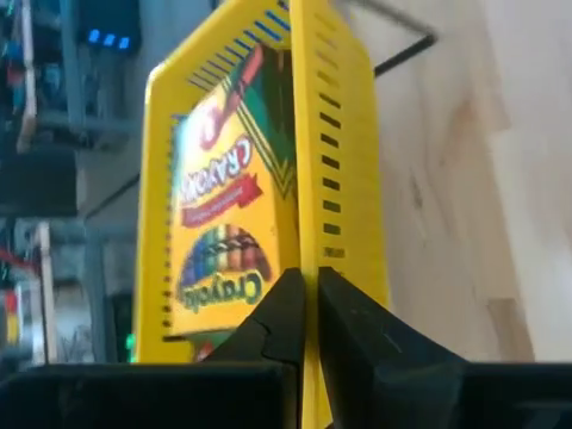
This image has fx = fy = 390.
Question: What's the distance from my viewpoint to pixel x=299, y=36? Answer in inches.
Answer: Pixel x=299, y=36 sits about 4.7in away.

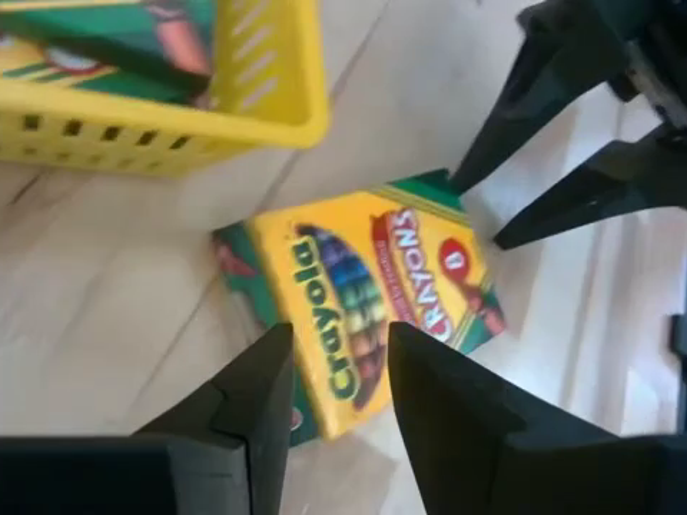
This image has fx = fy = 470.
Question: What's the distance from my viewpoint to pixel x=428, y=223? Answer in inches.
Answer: Pixel x=428, y=223 sits about 7.1in away.

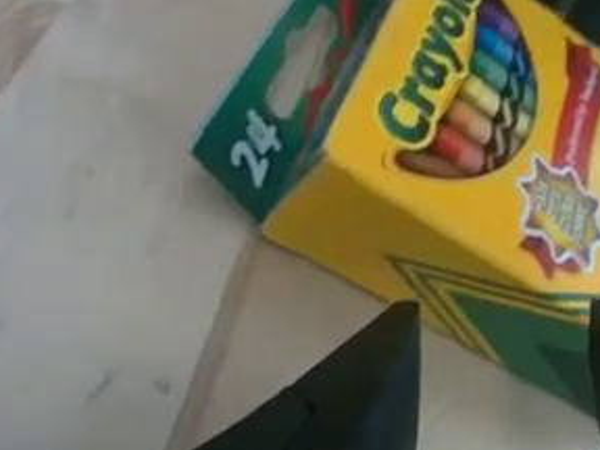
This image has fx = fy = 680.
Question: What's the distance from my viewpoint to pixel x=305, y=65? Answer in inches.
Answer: Pixel x=305, y=65 sits about 5.2in away.

